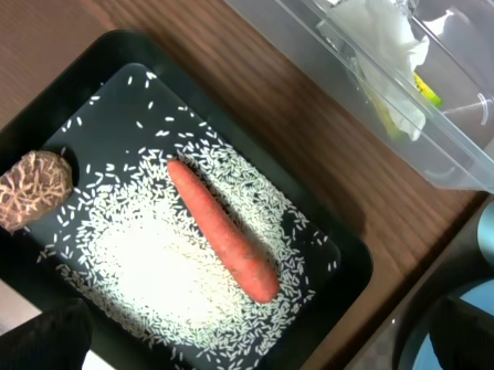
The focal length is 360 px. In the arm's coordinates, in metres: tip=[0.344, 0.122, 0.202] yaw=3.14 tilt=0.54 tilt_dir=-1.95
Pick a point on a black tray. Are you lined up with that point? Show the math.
Black tray: at (4, 251)
Spot straight below the gripper: (207, 241)
Gap right in the image ≈ -0.149 m
Gap up in the image ≈ -0.007 m
Image right, in the arm's axes = (cos(yaw), sin(yaw)) = (cos(3.14), sin(3.14)) = (-1.000, 0.002)
Image up, in the arm's axes = (-sin(yaw), cos(yaw)) = (-0.002, -1.000)
Move = gap right * image right + gap up * image up = -0.149 * (-1.000, 0.002) + (-0.007) * (-0.002, -1.000) = (0.149, 0.007) m
Goal = tip + move = (0.344, 0.122) + (0.149, 0.007) = (0.493, 0.129) m
Distance to move = sqrt(0.149^2 + 0.007^2) = 0.149 m
Lined up (within 0.02 m)? 0.149 >= 0.02, so no
